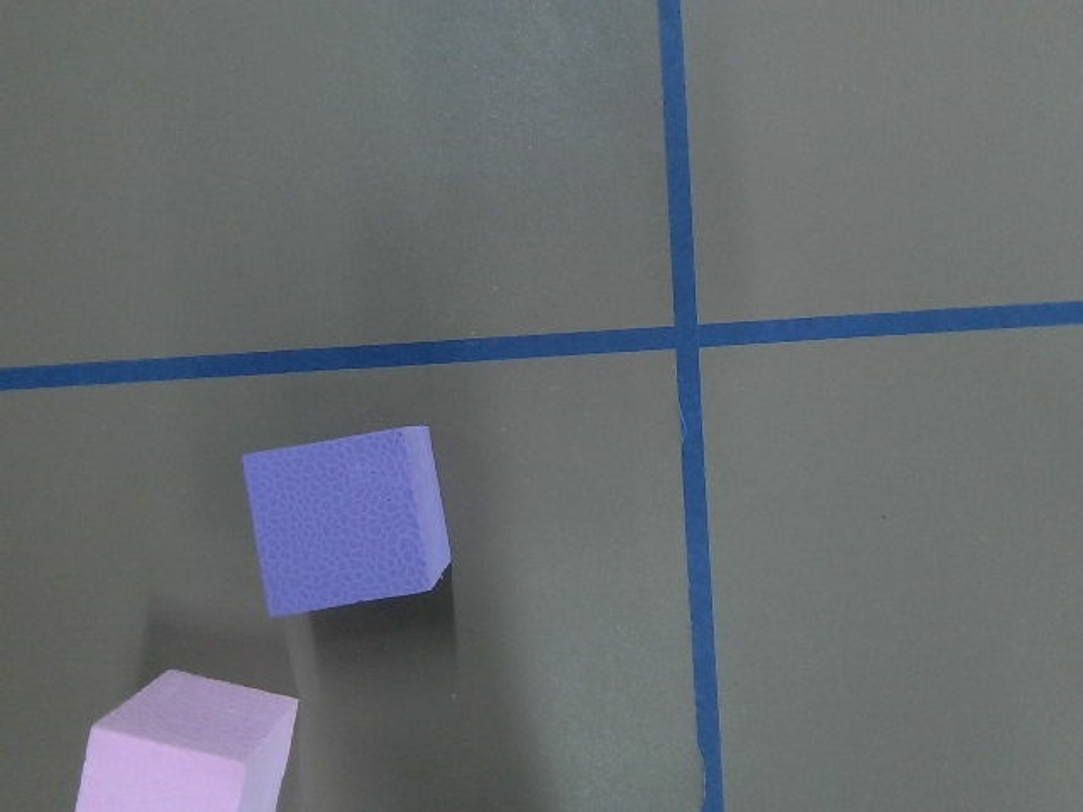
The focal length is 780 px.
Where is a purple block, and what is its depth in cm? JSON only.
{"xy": [347, 511], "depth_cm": 28.5}
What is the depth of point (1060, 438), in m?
0.337
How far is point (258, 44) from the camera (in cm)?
34.1
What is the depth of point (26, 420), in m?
0.347
